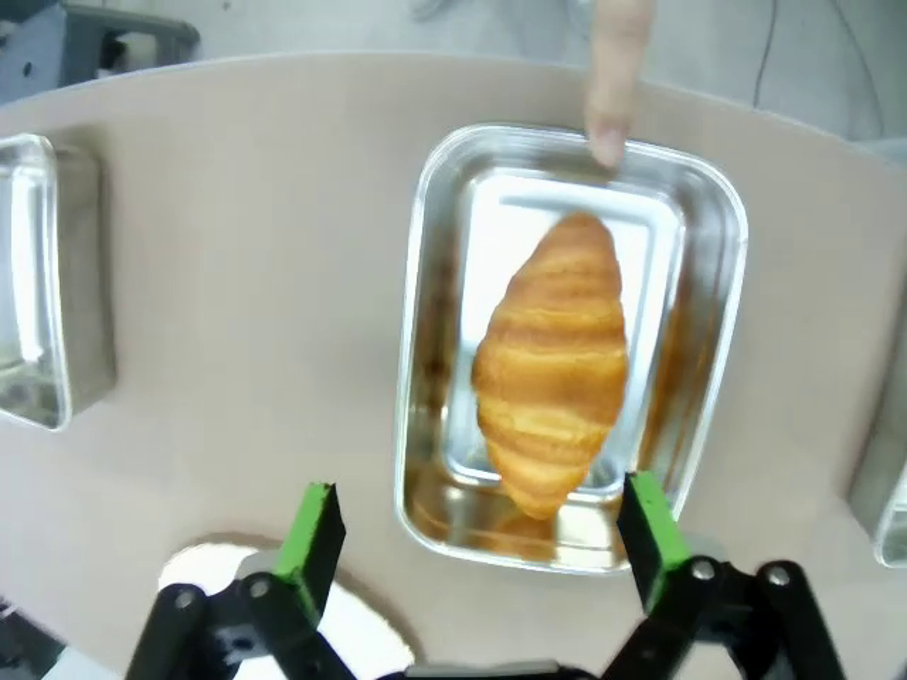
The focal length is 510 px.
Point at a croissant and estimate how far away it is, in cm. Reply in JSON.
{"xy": [549, 367], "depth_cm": 20.4}
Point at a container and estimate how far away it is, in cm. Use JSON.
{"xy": [499, 183], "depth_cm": 22.4}
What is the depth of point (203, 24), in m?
1.014
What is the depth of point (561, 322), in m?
0.205
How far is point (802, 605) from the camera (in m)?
0.073
